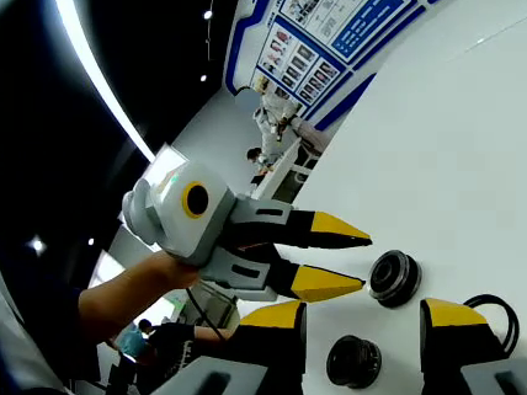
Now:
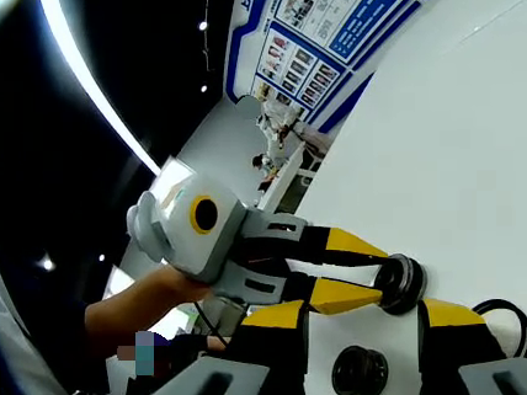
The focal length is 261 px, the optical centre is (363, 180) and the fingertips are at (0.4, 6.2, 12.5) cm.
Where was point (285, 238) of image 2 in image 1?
[271, 222]
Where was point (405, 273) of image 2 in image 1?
[402, 269]
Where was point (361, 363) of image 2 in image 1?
[356, 353]
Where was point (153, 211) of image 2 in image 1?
[147, 196]
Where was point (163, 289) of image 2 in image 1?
[155, 276]
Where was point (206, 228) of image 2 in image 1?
[197, 212]
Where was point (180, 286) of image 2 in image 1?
[171, 272]
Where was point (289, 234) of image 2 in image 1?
[276, 218]
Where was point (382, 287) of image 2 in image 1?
[379, 281]
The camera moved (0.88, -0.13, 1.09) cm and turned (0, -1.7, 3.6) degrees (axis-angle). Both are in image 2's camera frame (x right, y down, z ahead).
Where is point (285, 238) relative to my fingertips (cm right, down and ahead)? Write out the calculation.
Match in image 1: (271, 222)
Lens distortion: too large to triangulate
Depth by eye ≈ 19.3 cm
Right of the camera ≈ -6.1 cm
Down from the camera ≈ 4.5 cm
Offset = (right, down, depth) - fingertips = (-6.1, 4.5, 19.3) - (0.4, 6.2, 12.5) = (-6.5, -1.7, 6.8) cm
Between the fingers? no
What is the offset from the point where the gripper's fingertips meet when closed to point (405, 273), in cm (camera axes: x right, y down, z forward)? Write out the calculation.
Match in image 1: (402, 269)
Lens distortion: small
Corrected for the turn = (402, 269) rotated by (0, 1.7, -3.6) degrees = (416, 267)
Shift in x = 416 - 405 = 11 px
Pixels from centre = 416 - 363 = 53 px
Depth = (focal length × move right - pixels from centre × move ahead) / shift = (261 × 0.88 - 53 × 1.09) / 11 = (229.68 - 57.77) / 11 = 171.91 / 11 = 15.6 cm
Right of the camera ≈ 2.7 cm
Down from the camera ≈ 5.9 cm
Offset = (right, down, depth) - fingertips = (2.7, 5.9, 15.6) - (0.4, 6.2, 12.5) = (2.3, -0.3, 3.1) cm
Between the fingers? no
